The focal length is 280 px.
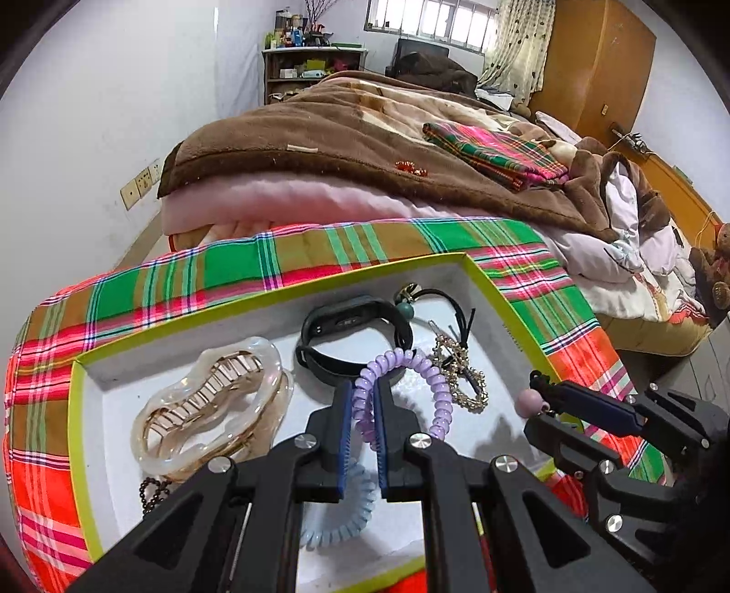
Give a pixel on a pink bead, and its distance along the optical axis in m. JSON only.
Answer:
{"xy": [529, 404], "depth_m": 0.113}

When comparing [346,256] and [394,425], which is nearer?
[394,425]

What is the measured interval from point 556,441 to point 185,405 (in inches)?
6.75

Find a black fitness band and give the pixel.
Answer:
[356,332]

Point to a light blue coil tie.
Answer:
(339, 514)

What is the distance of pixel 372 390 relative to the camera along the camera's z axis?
0.122 m

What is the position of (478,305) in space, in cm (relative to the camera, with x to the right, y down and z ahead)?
(8.2, -0.6, 18.4)

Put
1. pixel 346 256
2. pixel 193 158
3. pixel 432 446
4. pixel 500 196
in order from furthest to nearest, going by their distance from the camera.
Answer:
pixel 500 196 → pixel 193 158 → pixel 346 256 → pixel 432 446

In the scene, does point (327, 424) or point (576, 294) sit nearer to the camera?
point (327, 424)

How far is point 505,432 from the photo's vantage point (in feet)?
0.471

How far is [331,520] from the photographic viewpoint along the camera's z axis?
109 millimetres

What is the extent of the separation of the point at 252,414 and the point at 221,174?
0.318 meters

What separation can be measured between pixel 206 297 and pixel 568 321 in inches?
11.80

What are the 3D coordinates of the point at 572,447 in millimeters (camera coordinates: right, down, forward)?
(94, 59, 87)

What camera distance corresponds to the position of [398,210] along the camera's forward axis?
34.3cm

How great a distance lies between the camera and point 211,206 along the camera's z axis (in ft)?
1.004

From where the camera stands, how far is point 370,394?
121 millimetres

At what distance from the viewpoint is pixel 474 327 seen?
0.186m

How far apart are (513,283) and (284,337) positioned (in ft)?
0.642

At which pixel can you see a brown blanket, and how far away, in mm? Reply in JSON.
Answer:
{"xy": [341, 137], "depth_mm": 367}

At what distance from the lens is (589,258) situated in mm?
386

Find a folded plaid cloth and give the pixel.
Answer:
(498, 149)

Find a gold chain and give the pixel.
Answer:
[460, 377]
